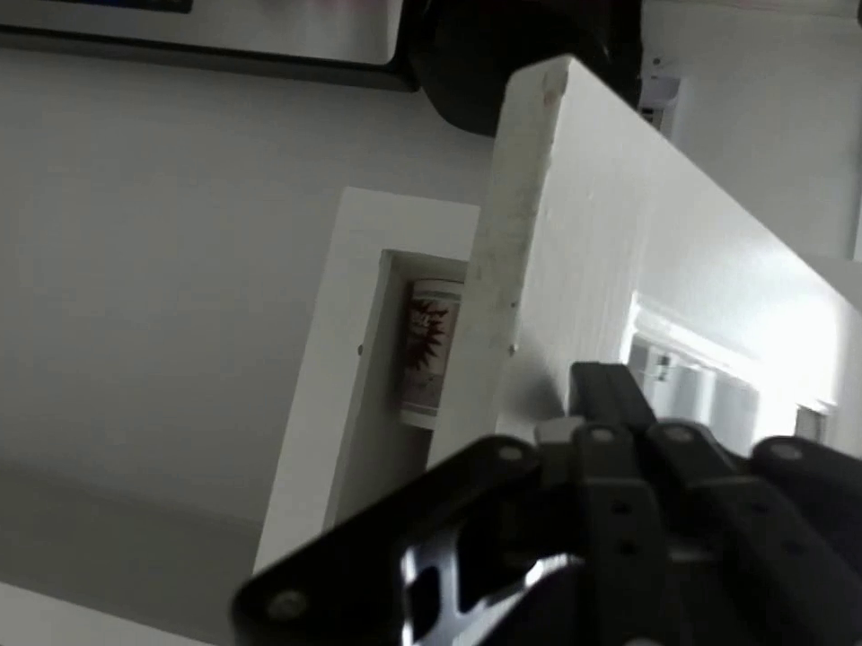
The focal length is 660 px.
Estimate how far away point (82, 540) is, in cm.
57.8
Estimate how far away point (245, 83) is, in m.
0.802
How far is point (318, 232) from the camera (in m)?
0.766
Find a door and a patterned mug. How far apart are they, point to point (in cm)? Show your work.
Door: pixel (590, 225), depth: about 17.8 cm
Patterned mug: pixel (429, 351), depth: about 49.8 cm
Gap in the image plane: about 8.3 cm
Depth gap = 49.8 - 17.8 = 32.0 cm
Straight-line distance = sqrt(gap in the image plane^2 + depth gap^2) = sqrt(8.3^2 + 32.0^2) = 33.1 cm
